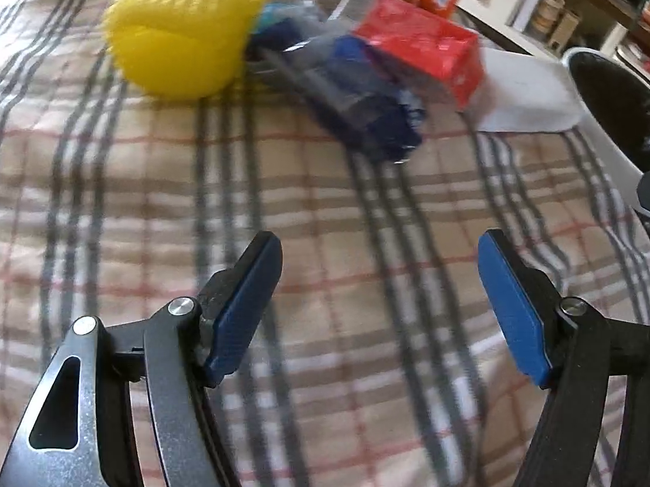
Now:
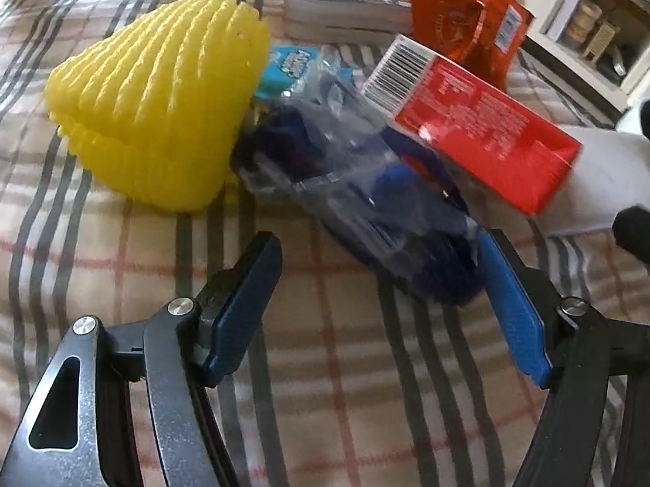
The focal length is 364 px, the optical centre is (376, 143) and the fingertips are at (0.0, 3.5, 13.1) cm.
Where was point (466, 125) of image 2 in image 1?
[400, 33]
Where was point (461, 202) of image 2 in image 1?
[400, 84]
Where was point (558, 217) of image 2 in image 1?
[482, 110]
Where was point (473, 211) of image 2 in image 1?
[408, 89]
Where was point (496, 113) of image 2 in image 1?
[420, 24]
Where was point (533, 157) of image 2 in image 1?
[444, 47]
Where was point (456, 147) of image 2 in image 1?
[394, 47]
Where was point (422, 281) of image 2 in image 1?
[375, 133]
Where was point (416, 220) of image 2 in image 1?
[364, 84]
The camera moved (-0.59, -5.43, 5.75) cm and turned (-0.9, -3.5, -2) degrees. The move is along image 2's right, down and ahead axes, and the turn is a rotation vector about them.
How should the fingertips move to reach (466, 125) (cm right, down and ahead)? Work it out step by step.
Same point in image 1: (400, 33)
Lens distortion: small
Corrected for the turn = (400, 33) rotated by (0.9, 3.5, 2) degrees = (427, 27)
Disparity in y = 27 - 125 = -98 px
Pixels from centre = 27 - 143 = -116 px
Depth = (focal length * move down - pixels from centre * move ahead) / disparity = (364 * (-5.43) - (-116) * 5.75) / (-98) = (-1976.52 - (-667)) / (-98) = -1309.52 / (-98) = 13.4 cm
Right of the camera = (x - centre x) * depth / focal length = (466 - 376) * 13.4 / 364 = 3.3 cm
Down from the camera = (y - centre y) * depth / focal length = (125 - 143) * 13.4 / 364 = -0.7 cm
From the fingertips = (right, down, depth) - fingertips = (3.3, -0.7, 13.4) - (0.0, 3.5, 13.1) = (3.3, -4.2, 0.3) cm
Would closing now pinch that exact spot? no
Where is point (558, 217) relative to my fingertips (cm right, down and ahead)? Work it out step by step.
Same point in image 1: (482, 110)
Lens distortion: too large to triangulate
Estimated depth: about 15.0 cm
Right of the camera: about 8.4 cm
Down from the camera: about 3.4 cm
From the fingertips = (right, down, depth) - fingertips = (8.4, 3.4, 15.0) - (0.0, 3.5, 13.1) = (8.4, -0.1, 1.9) cm
Would closing now pinch that exact spot? no
